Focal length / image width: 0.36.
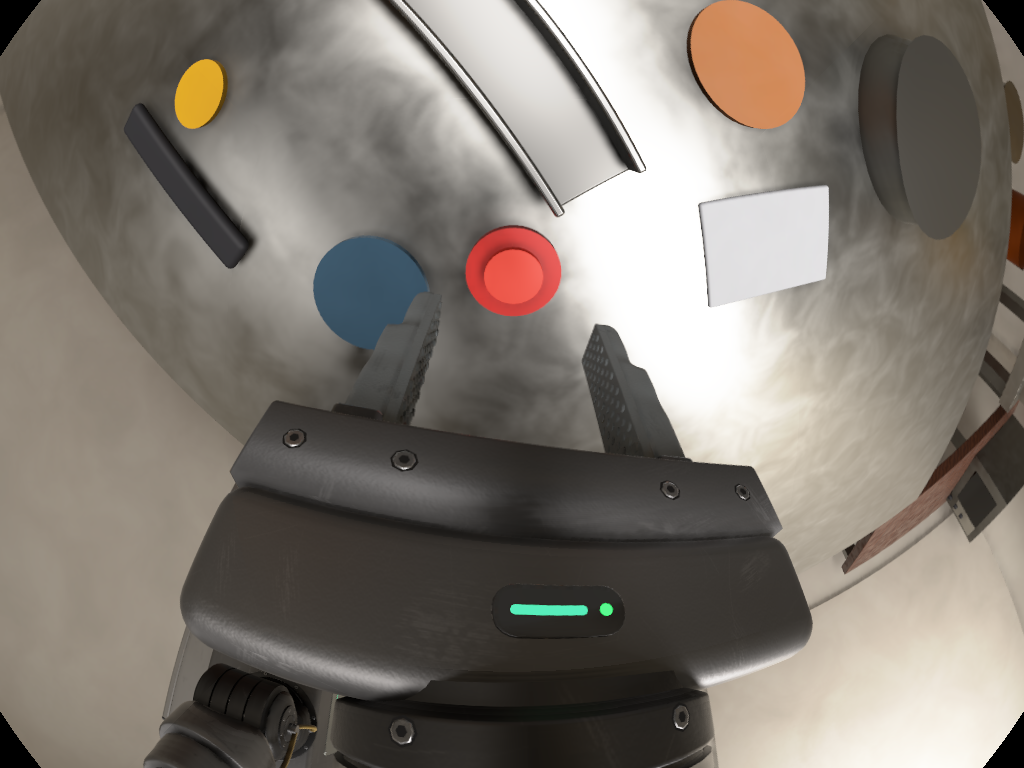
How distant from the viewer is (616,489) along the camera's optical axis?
64 mm

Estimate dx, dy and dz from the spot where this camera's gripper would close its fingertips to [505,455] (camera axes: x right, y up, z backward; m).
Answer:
(-0.003, -0.036, 0.086)

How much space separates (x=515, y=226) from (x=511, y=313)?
5.8 centimetres

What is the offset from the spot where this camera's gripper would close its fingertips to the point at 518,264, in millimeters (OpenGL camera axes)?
(2, 48, -61)

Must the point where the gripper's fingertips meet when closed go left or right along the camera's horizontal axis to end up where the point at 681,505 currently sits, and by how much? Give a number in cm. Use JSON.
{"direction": "right", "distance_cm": 3.1}

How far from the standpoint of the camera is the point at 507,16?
0.120 metres

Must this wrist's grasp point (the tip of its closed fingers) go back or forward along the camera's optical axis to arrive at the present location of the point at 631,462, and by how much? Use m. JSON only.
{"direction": "back", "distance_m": 0.081}

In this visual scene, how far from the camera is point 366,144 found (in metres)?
0.174

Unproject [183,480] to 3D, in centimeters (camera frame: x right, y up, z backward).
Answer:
(-133.7, -39.3, -103.0)

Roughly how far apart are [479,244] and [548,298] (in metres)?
0.057

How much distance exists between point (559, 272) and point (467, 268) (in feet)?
0.188

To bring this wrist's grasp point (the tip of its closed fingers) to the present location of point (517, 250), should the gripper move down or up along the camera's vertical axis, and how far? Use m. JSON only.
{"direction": "up", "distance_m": 0.056}

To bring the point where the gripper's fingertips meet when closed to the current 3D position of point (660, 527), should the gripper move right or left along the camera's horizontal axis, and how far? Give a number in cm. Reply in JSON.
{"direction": "right", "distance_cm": 2.5}

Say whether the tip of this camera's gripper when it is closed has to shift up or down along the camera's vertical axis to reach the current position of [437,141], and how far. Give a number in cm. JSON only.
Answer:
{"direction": "up", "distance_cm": 11.6}

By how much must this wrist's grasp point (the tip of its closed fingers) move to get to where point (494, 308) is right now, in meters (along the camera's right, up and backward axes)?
(-0.013, 0.026, -0.086)

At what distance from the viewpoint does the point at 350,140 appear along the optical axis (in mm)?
171

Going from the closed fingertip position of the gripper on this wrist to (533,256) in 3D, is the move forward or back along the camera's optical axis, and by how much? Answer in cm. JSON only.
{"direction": "forward", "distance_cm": 5.8}

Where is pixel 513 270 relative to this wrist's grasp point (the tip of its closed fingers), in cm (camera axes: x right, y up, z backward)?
(-0.1, 4.5, -6.3)

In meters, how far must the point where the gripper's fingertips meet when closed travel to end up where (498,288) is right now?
0.080

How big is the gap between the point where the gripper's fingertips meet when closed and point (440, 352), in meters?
0.128
